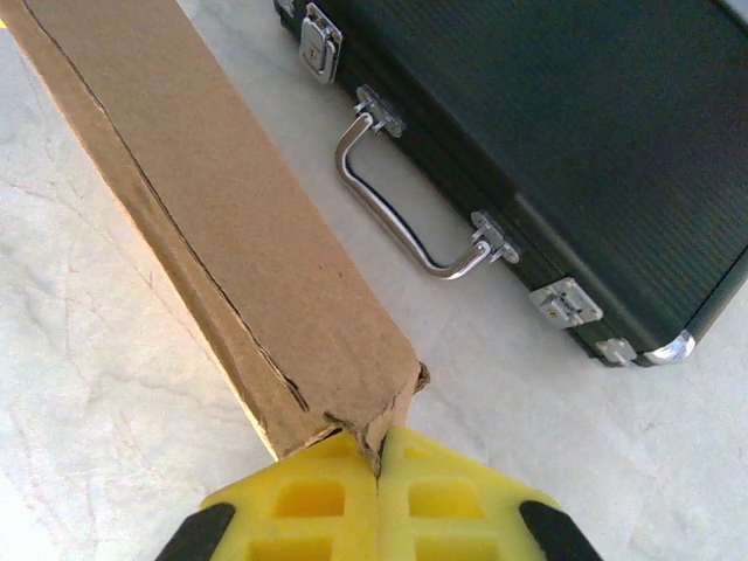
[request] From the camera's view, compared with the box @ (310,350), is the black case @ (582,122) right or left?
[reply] right
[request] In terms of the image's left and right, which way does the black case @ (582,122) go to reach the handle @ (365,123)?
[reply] left
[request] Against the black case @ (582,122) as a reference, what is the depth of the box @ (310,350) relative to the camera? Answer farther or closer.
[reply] closer
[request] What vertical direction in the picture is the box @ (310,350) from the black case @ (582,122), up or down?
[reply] down
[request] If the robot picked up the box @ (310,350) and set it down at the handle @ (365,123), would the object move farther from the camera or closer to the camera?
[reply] farther
